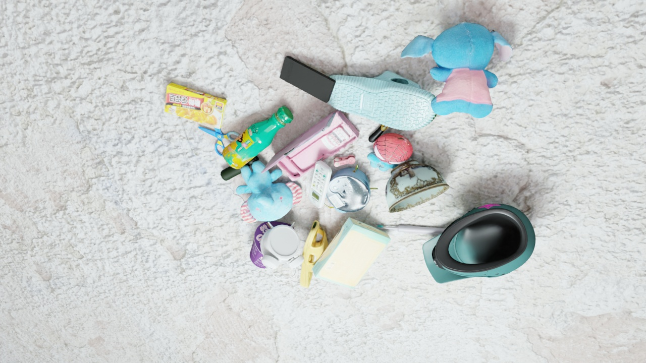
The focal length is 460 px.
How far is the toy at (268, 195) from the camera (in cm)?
125.3
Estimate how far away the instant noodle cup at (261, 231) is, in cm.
137.5
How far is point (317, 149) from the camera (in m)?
1.097
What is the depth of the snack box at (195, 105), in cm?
118.2
